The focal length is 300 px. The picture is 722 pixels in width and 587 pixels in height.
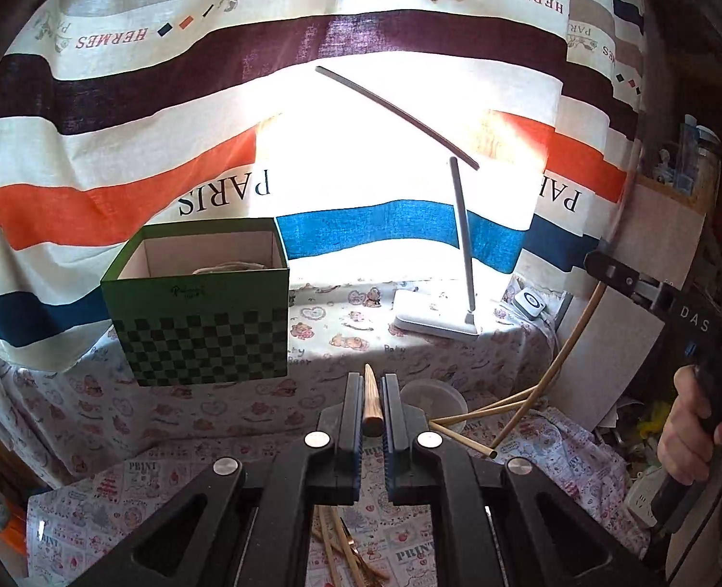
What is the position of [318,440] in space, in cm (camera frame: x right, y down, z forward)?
(-1.2, 4.0, 7.4)

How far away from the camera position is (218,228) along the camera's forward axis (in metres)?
0.319

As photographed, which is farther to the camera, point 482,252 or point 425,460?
point 482,252

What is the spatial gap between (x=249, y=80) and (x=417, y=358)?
1.308 ft

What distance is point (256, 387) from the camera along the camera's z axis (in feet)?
1.076

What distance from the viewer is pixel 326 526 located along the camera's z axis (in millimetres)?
274

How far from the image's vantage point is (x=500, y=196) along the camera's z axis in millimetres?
323

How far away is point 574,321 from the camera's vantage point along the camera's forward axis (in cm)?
47.3

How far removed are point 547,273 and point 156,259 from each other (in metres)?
0.574

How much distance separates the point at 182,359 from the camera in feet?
0.807

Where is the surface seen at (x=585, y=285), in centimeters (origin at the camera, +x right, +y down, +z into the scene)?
(41.8, -2.0, 43.6)

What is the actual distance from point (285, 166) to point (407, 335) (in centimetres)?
27.8

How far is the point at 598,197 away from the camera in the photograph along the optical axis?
36.2 centimetres

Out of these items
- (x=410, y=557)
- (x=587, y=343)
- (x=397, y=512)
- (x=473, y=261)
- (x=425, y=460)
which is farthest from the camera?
(x=587, y=343)

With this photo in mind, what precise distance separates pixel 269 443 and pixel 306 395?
0.326ft

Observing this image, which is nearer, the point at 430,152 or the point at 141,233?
the point at 141,233

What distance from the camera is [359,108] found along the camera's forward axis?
31.2 centimetres
